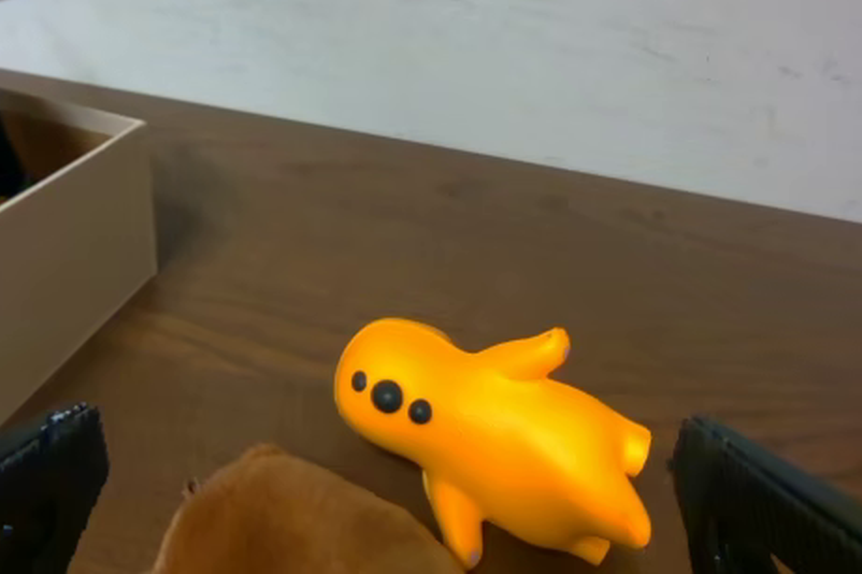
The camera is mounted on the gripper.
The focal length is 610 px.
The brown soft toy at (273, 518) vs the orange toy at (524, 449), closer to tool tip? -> the brown soft toy
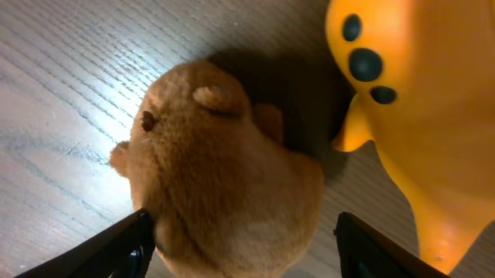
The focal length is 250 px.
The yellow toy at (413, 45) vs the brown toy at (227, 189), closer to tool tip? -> the brown toy
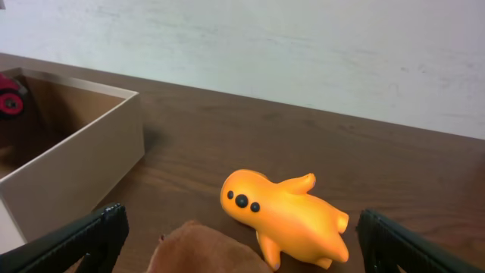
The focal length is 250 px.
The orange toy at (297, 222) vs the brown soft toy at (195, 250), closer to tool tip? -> the brown soft toy
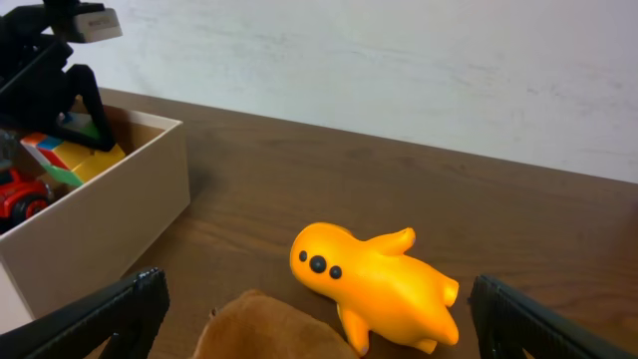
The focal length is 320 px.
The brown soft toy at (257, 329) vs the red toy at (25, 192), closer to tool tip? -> the brown soft toy
